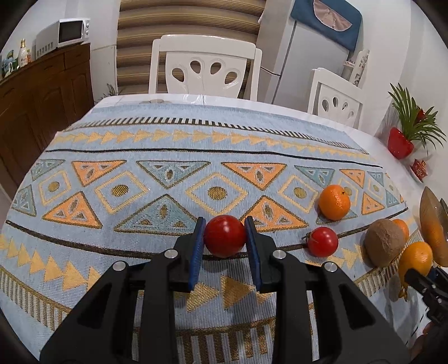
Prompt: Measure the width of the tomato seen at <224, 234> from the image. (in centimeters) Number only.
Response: 2.9

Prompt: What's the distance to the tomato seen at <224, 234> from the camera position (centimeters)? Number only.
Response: 10.5

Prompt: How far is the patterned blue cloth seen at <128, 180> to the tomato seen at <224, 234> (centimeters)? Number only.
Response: 12.0

